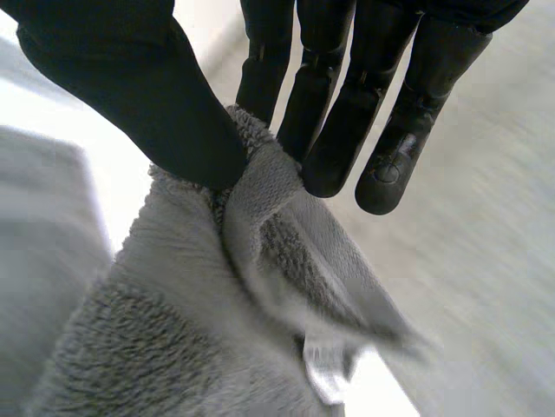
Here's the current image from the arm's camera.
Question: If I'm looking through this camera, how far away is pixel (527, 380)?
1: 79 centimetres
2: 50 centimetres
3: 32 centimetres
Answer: 2

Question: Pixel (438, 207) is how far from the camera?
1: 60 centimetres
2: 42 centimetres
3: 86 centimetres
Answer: 1

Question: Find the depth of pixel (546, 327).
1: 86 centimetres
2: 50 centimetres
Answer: 2

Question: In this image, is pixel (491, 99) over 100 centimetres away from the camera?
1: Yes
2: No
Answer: 2

